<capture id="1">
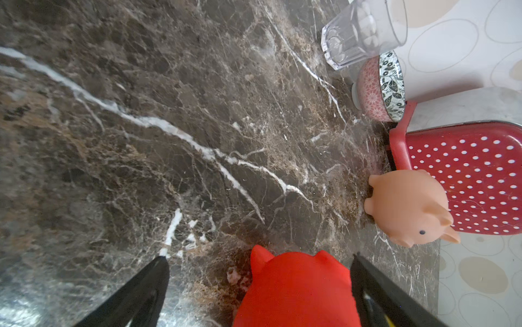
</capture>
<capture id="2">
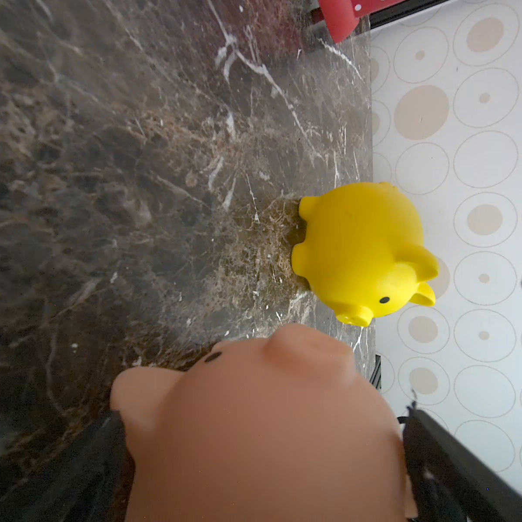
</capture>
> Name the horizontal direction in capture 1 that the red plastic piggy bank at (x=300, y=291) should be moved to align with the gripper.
left
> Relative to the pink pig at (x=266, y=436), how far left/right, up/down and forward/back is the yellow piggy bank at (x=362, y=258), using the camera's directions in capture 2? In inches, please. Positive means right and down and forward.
[2.9, -1.8, 5.7]
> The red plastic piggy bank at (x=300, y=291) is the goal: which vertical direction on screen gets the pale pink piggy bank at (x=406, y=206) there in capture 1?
down
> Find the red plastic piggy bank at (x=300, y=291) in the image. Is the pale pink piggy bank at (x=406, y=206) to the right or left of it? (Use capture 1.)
right
